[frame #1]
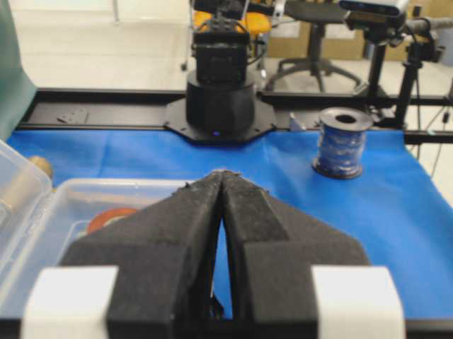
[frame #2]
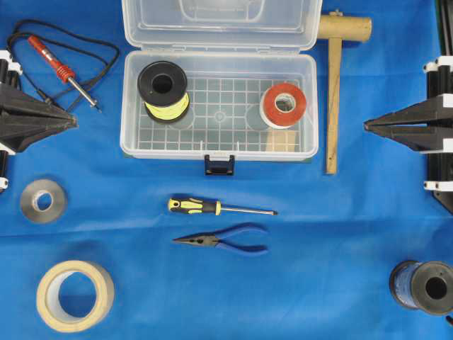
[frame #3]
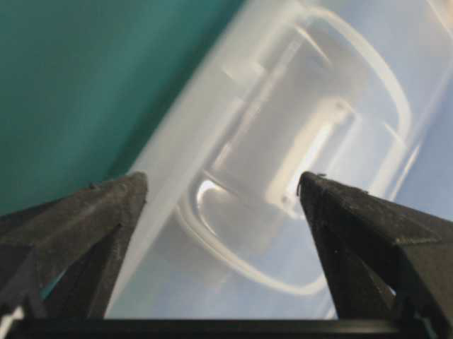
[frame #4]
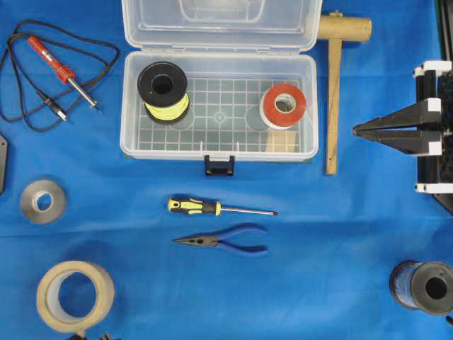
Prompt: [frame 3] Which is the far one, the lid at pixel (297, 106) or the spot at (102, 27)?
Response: I'd go with the lid at pixel (297, 106).

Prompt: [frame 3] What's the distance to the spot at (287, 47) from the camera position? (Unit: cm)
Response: About 26.2cm.

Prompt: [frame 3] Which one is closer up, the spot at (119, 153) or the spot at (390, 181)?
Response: That would be the spot at (119, 153).

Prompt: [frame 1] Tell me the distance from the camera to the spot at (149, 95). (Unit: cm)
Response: About 82.9cm.

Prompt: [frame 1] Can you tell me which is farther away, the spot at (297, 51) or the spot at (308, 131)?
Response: Probably the spot at (297, 51).

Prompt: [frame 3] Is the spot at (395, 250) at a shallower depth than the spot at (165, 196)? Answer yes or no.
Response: yes

